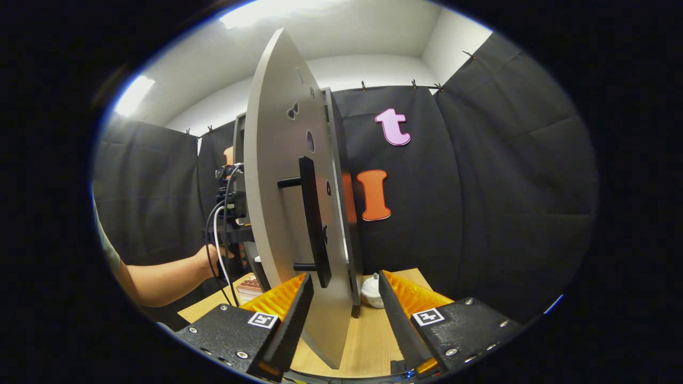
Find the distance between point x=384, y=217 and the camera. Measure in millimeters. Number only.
737

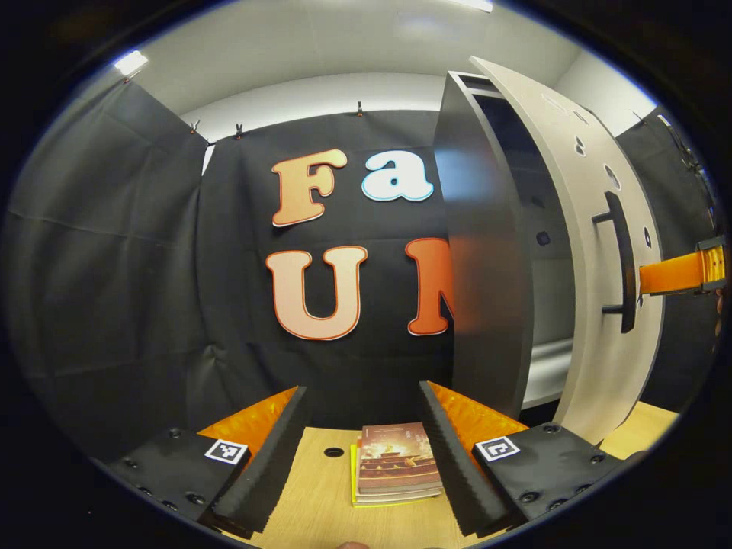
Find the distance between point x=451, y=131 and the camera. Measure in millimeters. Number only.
403

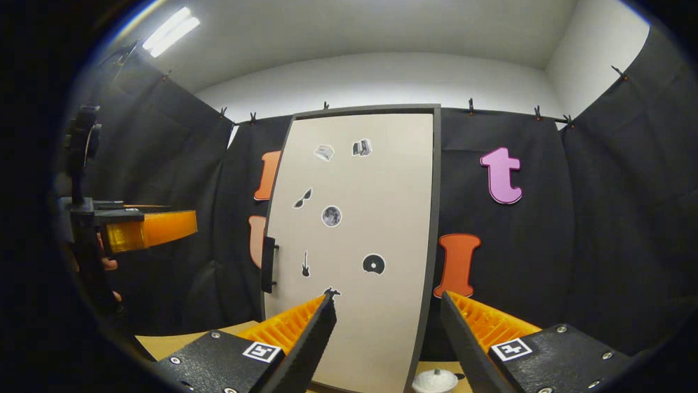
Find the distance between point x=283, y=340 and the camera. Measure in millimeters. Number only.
80

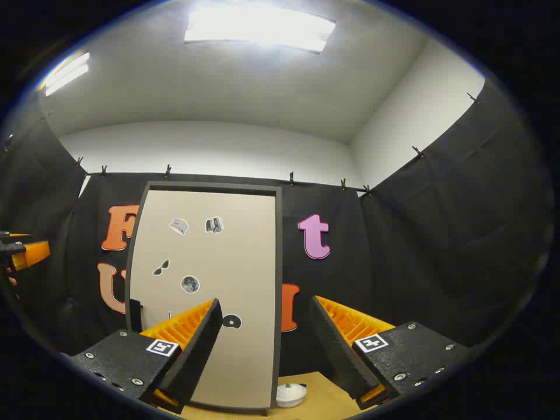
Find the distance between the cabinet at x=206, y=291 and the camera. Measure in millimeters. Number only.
364

